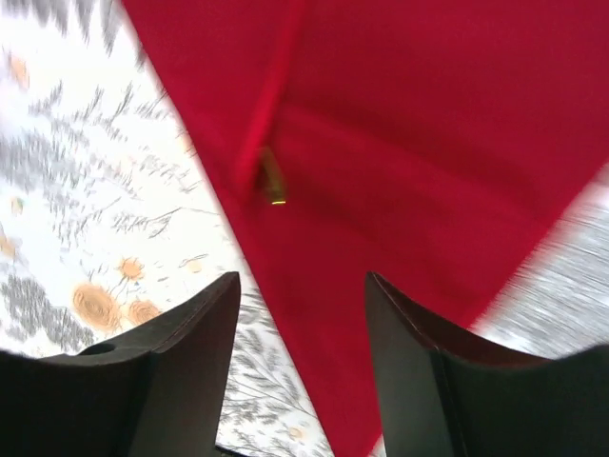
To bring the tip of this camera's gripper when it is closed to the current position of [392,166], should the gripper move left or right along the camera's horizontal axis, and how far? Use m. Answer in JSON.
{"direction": "right", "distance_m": 0.044}

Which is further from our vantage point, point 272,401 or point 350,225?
point 272,401

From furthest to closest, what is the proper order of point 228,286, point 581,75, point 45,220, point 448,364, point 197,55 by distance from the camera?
point 45,220 > point 197,55 > point 581,75 > point 228,286 > point 448,364

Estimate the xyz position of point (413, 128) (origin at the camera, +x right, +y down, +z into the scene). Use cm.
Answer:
(5.0, -4.8, 17.2)

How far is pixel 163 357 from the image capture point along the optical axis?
70 millimetres

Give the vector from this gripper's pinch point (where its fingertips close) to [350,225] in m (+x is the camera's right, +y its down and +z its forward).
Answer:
(0.026, -0.023, 0.049)

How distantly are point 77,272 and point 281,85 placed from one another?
0.652 ft

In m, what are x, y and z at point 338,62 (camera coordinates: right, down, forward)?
(0.015, -0.077, 0.168)

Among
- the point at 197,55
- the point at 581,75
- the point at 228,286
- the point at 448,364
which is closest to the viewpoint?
the point at 448,364

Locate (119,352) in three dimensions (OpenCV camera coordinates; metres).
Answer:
(-0.035, 0.023, 0.071)

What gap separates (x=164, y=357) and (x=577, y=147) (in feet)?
0.59

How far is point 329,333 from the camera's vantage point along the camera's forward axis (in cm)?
22.8

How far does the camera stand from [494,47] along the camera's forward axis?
0.498 feet

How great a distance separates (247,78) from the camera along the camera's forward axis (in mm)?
180

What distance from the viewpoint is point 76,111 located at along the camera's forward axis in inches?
8.30

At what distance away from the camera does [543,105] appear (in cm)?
15.6

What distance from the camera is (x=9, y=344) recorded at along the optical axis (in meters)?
0.32

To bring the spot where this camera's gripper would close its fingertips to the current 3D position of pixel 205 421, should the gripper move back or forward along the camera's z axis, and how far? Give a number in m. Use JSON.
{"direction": "back", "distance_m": 0.050}

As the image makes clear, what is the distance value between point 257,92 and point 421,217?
102 mm

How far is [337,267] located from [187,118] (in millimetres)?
113

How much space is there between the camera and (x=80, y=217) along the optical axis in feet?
0.79

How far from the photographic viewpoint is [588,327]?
192 mm

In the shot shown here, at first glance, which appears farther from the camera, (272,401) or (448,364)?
(272,401)

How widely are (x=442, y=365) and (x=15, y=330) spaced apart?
364 mm

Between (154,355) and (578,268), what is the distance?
197mm

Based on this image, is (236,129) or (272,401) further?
(272,401)

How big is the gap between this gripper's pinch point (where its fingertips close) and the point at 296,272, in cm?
6.8
